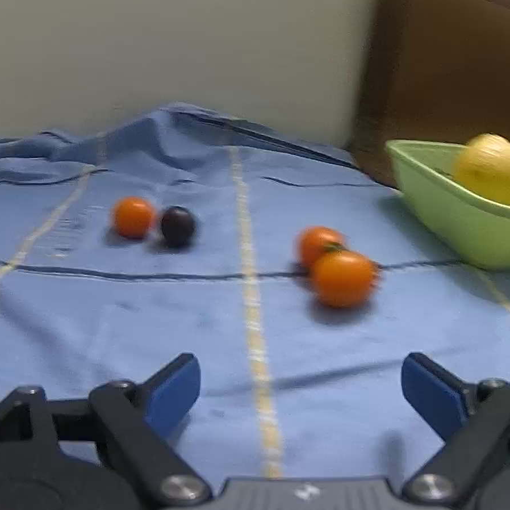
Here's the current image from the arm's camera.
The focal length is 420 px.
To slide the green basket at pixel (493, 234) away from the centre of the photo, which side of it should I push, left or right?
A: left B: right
A
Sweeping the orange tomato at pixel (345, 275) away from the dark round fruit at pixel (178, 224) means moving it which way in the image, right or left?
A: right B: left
A
